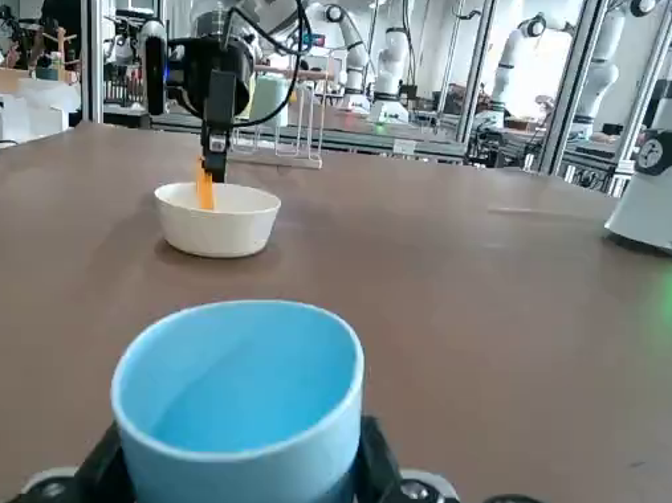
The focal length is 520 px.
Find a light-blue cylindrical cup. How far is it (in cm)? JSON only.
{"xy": [236, 396], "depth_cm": 17.4}
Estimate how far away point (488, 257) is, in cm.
55.7
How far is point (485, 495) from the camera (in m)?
0.220
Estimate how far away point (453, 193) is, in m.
0.909
